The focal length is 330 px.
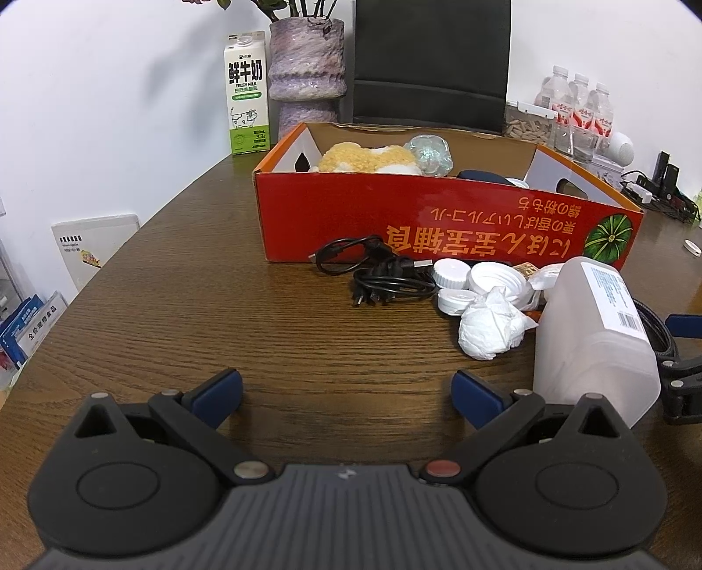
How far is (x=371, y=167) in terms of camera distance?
11.44 inches

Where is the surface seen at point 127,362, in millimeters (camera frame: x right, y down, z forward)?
(-135, 42, 164)

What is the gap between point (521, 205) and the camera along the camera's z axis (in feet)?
0.67

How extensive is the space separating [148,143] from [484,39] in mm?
739

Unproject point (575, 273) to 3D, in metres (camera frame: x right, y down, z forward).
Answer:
(0.110, -0.010, 0.131)

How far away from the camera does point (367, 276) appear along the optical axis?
0.675 feet

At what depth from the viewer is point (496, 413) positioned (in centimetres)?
9.8

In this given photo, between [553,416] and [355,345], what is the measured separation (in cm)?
11.7

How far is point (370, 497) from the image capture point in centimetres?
5.1

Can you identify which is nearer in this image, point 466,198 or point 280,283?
point 466,198

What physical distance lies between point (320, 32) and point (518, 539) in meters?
0.58

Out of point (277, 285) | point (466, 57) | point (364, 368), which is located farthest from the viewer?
point (466, 57)

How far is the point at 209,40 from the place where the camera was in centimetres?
47.8

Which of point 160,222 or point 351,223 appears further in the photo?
point 160,222

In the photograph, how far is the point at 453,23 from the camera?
369mm

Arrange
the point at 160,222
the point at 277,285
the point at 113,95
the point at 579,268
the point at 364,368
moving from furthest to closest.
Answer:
the point at 113,95 > the point at 160,222 > the point at 277,285 > the point at 364,368 > the point at 579,268

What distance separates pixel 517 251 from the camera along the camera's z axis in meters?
0.23

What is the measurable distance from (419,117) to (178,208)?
39.5 cm

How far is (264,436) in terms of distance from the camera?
0.14m

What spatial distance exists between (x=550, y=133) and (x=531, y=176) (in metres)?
0.18

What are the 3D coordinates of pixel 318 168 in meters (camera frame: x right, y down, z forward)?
(-0.030, -0.127, 0.314)

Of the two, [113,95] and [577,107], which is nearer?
[577,107]

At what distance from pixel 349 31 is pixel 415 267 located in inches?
20.96
